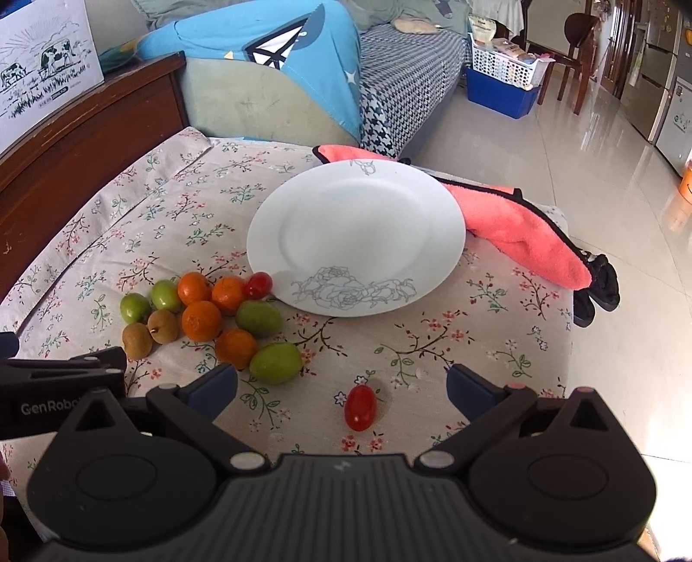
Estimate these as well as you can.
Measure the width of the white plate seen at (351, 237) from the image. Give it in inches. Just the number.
8
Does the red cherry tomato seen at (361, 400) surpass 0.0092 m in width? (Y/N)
Y
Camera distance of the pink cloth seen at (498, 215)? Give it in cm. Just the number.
28
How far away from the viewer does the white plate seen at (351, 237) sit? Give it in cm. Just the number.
31
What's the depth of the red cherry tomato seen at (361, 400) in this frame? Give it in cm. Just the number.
20
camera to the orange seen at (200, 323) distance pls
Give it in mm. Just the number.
230
